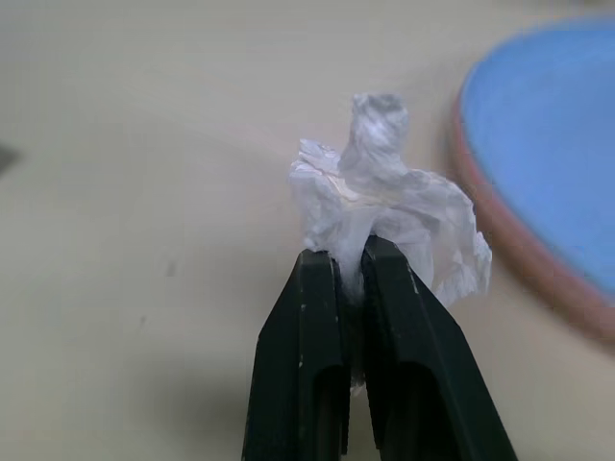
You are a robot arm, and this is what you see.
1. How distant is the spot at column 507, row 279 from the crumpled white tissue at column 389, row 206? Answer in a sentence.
A string stretched from the crumpled white tissue at column 389, row 206 to the spot at column 507, row 279 would measure 0.059 m.
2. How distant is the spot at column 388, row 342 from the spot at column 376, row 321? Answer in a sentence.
A string stretched from the spot at column 376, row 321 to the spot at column 388, row 342 would measure 0.006 m.
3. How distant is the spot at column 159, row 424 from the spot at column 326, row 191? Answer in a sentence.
A string stretched from the spot at column 326, row 191 to the spot at column 159, row 424 would measure 0.069 m.
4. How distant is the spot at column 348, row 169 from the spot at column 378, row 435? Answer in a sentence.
A string stretched from the spot at column 378, row 435 to the spot at column 348, row 169 would measure 0.061 m.
